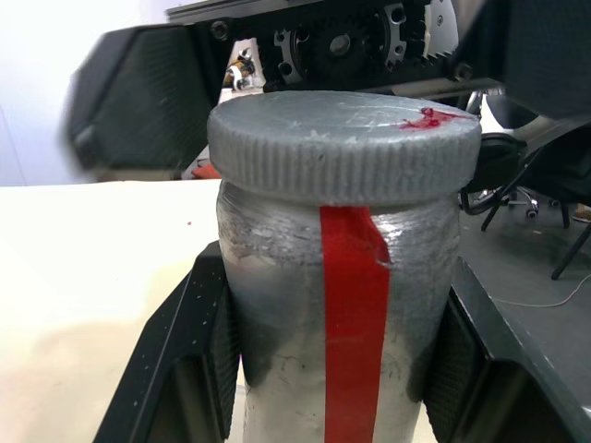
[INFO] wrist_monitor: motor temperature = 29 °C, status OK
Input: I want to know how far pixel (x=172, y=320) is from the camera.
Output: Around 0.064 meters
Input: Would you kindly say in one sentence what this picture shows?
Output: The picture shows a close-up of a scuffed silver container with a grey lid and a red stripe, between dark gripper fingers beside a pale table.
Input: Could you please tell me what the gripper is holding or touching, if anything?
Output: The gripper is holding a silver-grey container with a red stripe and a ridged lid.
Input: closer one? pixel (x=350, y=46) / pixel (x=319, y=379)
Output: Pixel (x=319, y=379)
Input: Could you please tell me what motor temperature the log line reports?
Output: The log line reports a motor temperature of 29 °C.
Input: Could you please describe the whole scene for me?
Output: A silver-grey container with a ridged grey lid and a vertical red stripe fills the middle of the view, with dark gripper fingers on either side of it. Behind it are a pale tabletop on the left and dark mechanical equipment across the top. A grey floor with some dark furniture legs and a thin cable is visible on the right.
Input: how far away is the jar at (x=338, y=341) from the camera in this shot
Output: Around 0.061 meters
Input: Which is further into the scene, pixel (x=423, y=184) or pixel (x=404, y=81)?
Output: Pixel (x=404, y=81)
